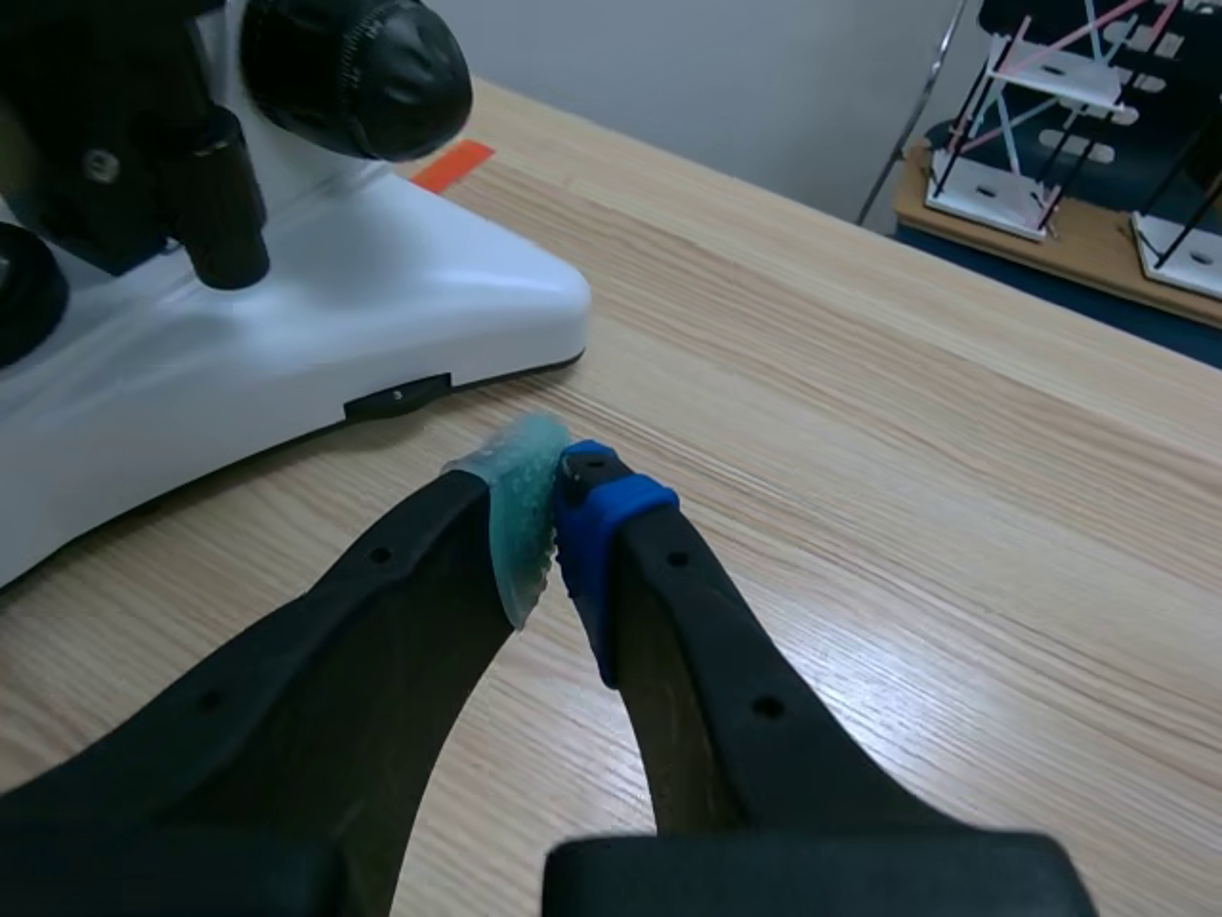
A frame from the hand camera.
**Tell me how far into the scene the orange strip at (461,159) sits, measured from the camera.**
~44.1 cm

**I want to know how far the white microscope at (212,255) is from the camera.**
~21.4 cm

